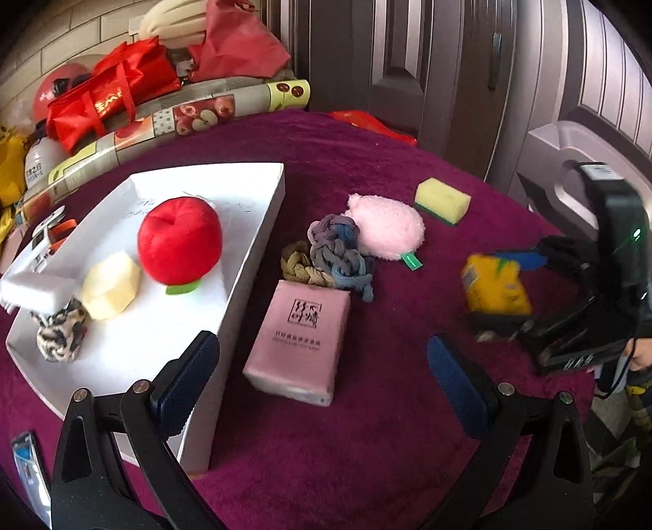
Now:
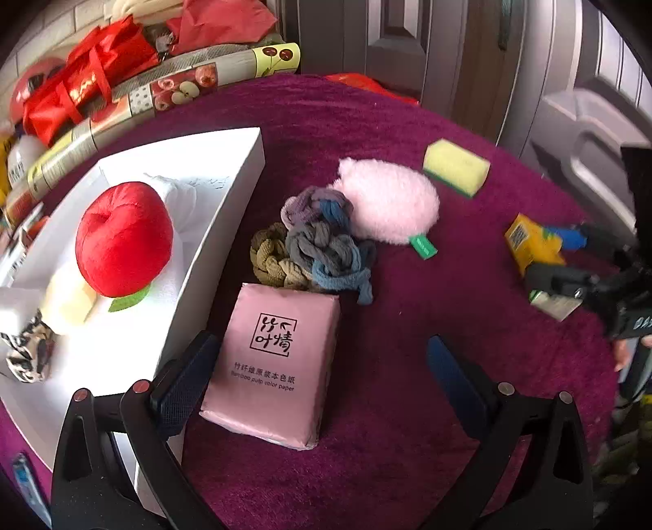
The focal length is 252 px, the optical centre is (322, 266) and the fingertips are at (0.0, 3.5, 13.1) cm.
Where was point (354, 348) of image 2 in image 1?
[359, 331]
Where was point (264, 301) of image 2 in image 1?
[297, 291]
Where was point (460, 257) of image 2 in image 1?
[442, 269]
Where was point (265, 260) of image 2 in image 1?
[294, 266]
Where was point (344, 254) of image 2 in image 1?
[354, 262]
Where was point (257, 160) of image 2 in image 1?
[281, 191]
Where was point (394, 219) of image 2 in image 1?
[389, 241]
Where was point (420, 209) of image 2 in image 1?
[409, 233]
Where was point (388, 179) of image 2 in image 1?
[385, 211]
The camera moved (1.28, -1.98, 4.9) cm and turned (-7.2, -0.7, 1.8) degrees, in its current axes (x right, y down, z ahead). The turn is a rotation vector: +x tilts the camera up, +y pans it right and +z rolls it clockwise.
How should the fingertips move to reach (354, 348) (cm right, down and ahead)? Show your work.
Match in image 1: (359, 331)
Lens distortion: small
Corrected for the turn = (359, 331) rotated by (7.2, 0.7, -1.8) degrees = (363, 297)
Shift in y = 297 - 348 = -51 px
Pixels from centre = 297 - 266 = 31 px
Depth = (focal length × move down - pixels from centre × move ahead) / shift = (252 × (-1.98) - 31 × 4.9) / (-51) = (-498.96 - 151.9) / (-51) = -650.86 / (-51) = 12.8 cm
Right of the camera ≈ 1.7 cm
Down from the camera ≈ 4.3 cm
Offset = (right, down, depth) - fingertips = (1.7, 4.3, 12.8) - (0.0, 3.5, 13.1) = (1.7, 0.8, -0.3) cm
Between the fingers? yes
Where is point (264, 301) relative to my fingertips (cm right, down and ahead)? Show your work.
Match in image 1: (297, 291)
Lens distortion: small
Corrected for the turn = (297, 291) rotated by (7.2, 0.7, -1.8) degrees = (301, 260)
Shift in y = 260 - 301 = -41 px
Pixels from centre = 260 - 266 = -6 px
Depth = (focal length × move down - pixels from centre × move ahead) / shift = (252 × (-1.98) - (-6) × 4.9) / (-41) = (-498.96 - (-29.4)) / (-41) = -469.56 / (-41) = 11.5 cm
Right of the camera = (x - centre x) × depth / focal length = (264 - 322) × 11.5 / 252 = -2.6 cm
Down from the camera = (y - centre y) × depth / focal length = (301 - 266) × 11.5 / 252 = 1.6 cm
Offset = (right, down, depth) - fingertips = (-2.6, 1.6, 11.5) - (0.0, 3.5, 13.1) = (-2.6, -1.9, -1.6) cm
Between the fingers? no
